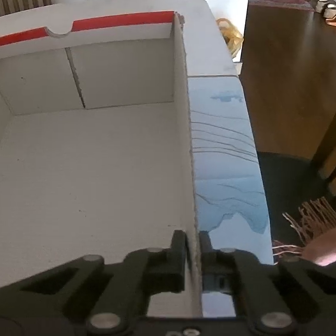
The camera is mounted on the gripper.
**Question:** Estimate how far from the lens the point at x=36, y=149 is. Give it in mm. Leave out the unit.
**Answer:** 279

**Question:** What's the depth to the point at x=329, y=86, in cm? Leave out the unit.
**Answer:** 144.0

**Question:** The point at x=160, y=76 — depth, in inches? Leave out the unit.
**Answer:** 10.7

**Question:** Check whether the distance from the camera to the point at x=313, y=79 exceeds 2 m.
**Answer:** no

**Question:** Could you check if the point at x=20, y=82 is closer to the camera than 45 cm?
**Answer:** yes

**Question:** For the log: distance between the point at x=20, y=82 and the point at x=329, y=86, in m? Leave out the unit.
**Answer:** 1.641

